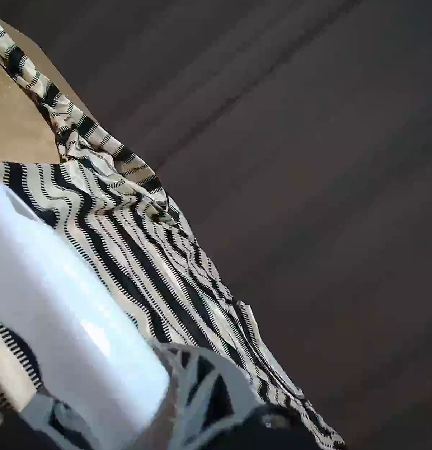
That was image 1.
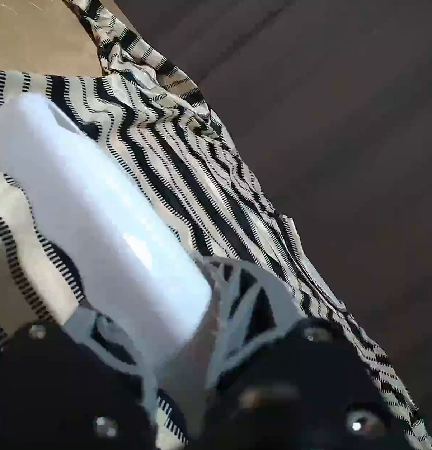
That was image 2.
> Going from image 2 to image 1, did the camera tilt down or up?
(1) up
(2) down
(1) up
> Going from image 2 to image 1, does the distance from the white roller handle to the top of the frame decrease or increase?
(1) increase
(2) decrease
(1) increase
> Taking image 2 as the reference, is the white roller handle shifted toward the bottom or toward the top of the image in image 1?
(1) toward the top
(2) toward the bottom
(2) toward the bottom
